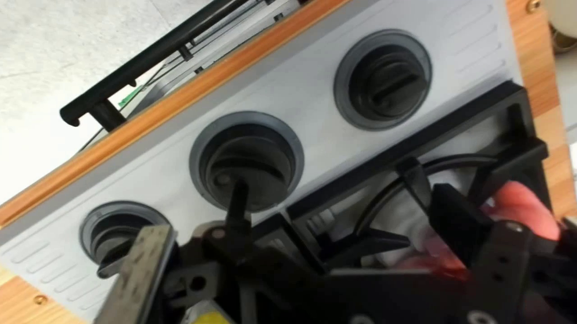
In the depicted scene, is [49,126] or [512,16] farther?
[49,126]

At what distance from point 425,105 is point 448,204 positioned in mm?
56

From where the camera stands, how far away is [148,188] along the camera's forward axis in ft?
0.561

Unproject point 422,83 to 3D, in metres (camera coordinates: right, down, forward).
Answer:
(0.061, -0.035, 0.149)

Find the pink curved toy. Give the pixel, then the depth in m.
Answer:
(525,209), 0.167 m

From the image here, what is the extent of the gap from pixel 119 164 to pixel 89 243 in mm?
46

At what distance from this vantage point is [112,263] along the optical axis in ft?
0.539

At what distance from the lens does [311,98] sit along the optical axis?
6.30 inches

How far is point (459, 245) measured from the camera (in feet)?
0.417

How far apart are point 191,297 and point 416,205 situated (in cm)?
13.5

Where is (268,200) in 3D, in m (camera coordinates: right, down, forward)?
(-0.009, 0.019, 0.162)

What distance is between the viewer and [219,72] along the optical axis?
166 mm

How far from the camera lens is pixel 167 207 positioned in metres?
0.177

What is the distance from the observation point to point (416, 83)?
0.489ft

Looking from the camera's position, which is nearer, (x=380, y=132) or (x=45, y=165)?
(x=380, y=132)

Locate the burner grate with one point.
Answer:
[405, 150]

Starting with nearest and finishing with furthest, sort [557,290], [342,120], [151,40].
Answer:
[557,290] < [342,120] < [151,40]

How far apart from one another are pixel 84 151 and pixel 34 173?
73.2 centimetres

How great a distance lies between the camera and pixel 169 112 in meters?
0.171
